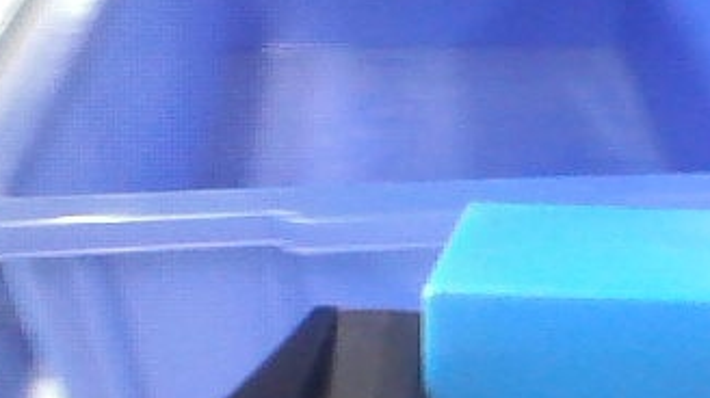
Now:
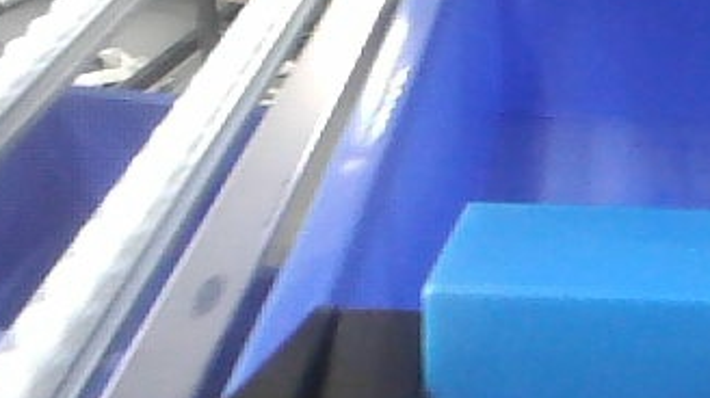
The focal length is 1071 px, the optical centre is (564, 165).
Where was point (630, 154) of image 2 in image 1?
[346, 76]
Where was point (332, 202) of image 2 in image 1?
[39, 77]
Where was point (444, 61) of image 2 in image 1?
out of view
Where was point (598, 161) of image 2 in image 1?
[317, 82]
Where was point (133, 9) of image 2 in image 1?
out of view
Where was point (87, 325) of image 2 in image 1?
out of view
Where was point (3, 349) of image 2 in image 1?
out of view
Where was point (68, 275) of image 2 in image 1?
out of view
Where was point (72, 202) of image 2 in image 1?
out of view
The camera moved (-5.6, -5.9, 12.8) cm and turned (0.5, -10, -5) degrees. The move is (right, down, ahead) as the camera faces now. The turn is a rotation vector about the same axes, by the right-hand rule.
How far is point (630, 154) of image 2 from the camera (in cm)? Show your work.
Same point in image 1: (346, 76)
Lens distortion: small
Without the rotation = (346, 76) rotated by (-0.5, 10, 5) degrees = (544, 77)
Disparity in x = 544 - 630 = -86 px
Pixels from centre = 544 - 564 = -20 px
Depth = (focal length * move right - pixels from centre * move ahead) / disparity = (1071 * (-5.6) - (-20) * 12.8) / (-86) = (-5997.6 - (-256)) / (-86) = -5741.6 / (-86) = 66.8 cm
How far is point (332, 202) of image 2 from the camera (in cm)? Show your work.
Same point in image 1: (39, 77)
Lens distortion: small
Without the rotation = (39, 77) rotated by (-0.5, 10, 5) degrees = (263, 57)
Disparity in y = 57 - 202 = -145 px
Pixels from centre = 57 - 165 = -108 px
Depth = (focal length * move down - pixels from centre * move ahead) / disparity = (1071 * (-5.9) - (-108) * 12.8) / (-145) = (-6318.9 - (-1382.4)) / (-145) = -4936.5 / (-145) = 34.0 cm
